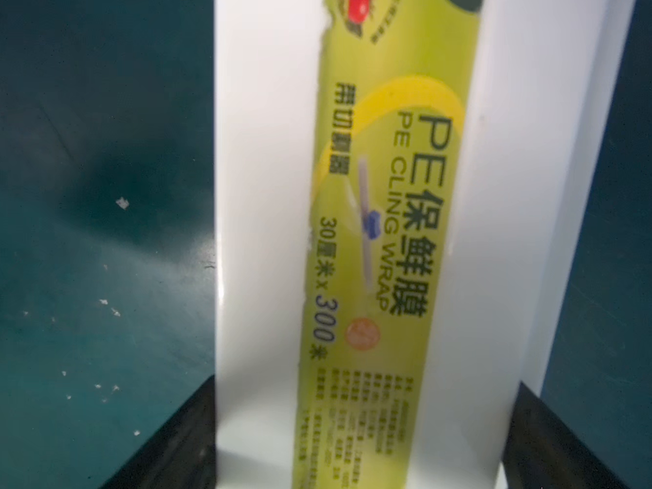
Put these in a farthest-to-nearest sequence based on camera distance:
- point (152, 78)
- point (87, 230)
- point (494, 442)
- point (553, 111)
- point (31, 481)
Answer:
point (31, 481), point (87, 230), point (152, 78), point (494, 442), point (553, 111)

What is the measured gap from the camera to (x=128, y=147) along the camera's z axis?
0.177 meters

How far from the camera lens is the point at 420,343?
7.7cm

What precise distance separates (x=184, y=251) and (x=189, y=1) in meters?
0.116

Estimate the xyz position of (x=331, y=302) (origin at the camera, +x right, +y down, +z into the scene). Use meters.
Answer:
(0.002, 0.012, 0.077)

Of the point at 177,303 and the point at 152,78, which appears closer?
the point at 152,78

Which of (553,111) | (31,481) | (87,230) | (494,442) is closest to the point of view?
(553,111)

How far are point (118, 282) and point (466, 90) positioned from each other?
0.681ft

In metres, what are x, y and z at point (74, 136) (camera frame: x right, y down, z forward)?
(-0.132, -0.054, 0.181)

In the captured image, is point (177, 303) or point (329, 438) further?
point (177, 303)

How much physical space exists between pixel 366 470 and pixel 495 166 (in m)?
0.076

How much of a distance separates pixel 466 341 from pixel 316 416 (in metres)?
0.040

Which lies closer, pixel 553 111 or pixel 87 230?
pixel 553 111

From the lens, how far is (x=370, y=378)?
3.17 inches

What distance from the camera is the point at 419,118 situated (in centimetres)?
6.4

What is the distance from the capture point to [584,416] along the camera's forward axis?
0.173m

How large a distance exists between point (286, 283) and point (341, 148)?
31 mm

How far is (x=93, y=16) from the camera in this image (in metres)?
0.162

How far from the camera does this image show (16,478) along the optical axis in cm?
25.7

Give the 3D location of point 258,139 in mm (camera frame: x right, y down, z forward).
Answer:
(-14, -21, 70)

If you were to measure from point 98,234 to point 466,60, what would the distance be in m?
0.206

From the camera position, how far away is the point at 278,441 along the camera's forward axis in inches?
3.44

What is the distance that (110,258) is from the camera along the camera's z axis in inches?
7.77
